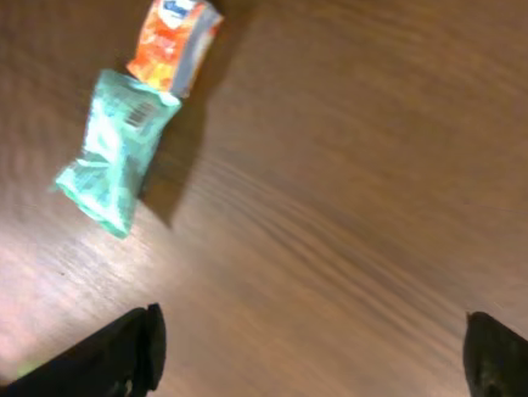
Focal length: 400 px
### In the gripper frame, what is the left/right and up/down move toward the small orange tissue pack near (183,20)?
left by 9.4 centimetres; up by 6.4 centimetres

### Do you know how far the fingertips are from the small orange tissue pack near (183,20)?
about 27.4 centimetres

